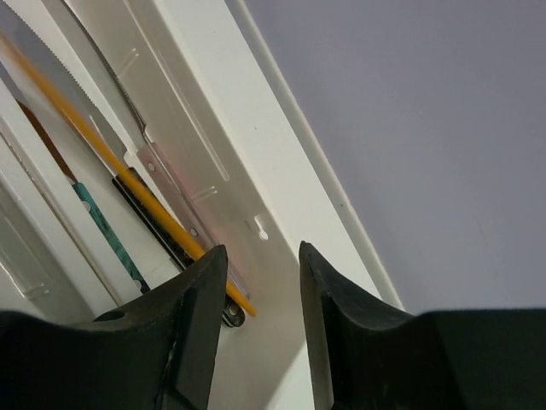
Measured at the fingertips, my distance to the silver blade at column 21, row 36 is 16.3 cm.
